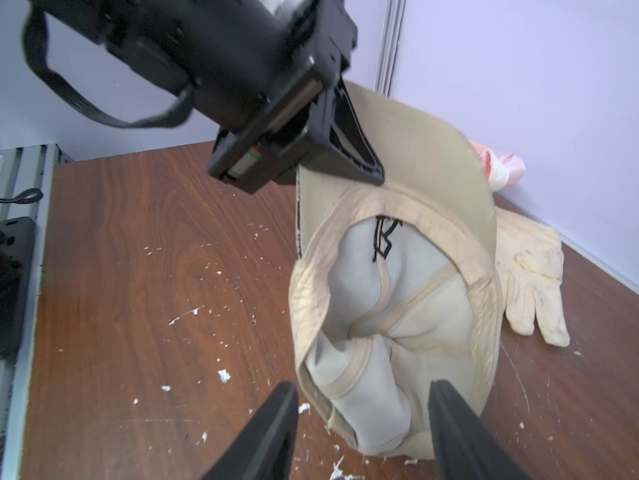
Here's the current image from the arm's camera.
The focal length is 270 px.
The cap near (x=403, y=291), relative to the gripper: left side or right side?
right
Measured only along the gripper's pointing direction, how far away from the fingertips is the cap near (x=403, y=291)?
~5.1 inches
